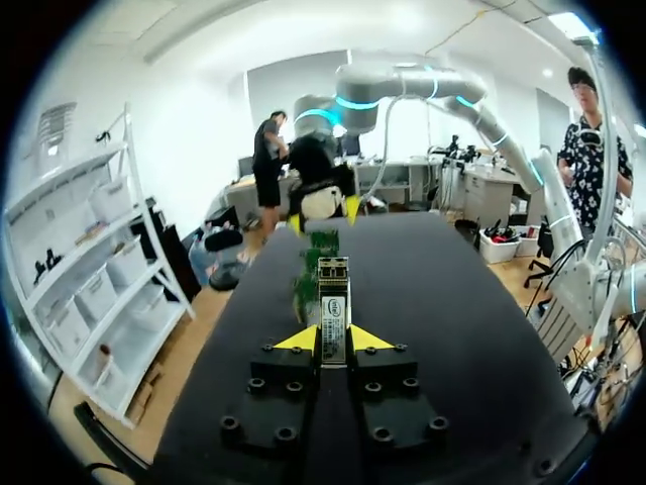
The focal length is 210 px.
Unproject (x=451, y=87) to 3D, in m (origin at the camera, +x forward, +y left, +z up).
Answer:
(0.377, -0.316, 0.425)

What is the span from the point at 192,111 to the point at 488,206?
3546mm

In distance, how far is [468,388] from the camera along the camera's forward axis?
0.711 feet

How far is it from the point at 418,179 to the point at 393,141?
647 millimetres

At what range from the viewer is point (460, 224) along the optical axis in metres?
1.88

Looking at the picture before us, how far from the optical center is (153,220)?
136.9cm

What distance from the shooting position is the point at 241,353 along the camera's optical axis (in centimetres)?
34.1

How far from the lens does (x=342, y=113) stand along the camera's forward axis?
41.3 centimetres

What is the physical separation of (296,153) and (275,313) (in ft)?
1.07

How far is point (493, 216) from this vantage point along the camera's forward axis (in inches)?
65.29

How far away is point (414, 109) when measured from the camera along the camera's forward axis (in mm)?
2422

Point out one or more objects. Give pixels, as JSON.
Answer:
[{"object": "optical module", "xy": [333, 301]}]

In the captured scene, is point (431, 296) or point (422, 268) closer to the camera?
point (431, 296)

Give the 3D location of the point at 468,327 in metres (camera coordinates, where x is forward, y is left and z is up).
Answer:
(0.319, -0.255, -0.151)

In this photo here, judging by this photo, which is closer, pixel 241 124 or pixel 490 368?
pixel 490 368

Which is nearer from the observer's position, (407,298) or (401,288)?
(407,298)

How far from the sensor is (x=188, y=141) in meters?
1.91

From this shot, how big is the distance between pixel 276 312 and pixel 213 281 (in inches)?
42.83
